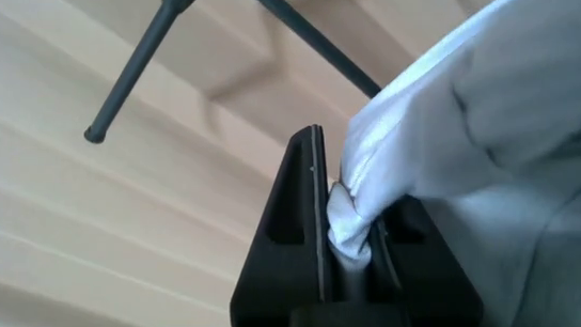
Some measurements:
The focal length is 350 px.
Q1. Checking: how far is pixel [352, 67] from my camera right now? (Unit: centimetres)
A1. roughly 41.0 cm

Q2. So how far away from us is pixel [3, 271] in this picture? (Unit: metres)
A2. roughly 0.689 m

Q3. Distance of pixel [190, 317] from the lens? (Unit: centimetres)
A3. roughly 91.5 cm

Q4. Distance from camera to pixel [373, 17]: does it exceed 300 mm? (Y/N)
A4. Y

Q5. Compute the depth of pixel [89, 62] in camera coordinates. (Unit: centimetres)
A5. roughly 58.8 cm

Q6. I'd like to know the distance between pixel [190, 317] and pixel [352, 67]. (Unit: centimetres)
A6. roughly 78.8 cm

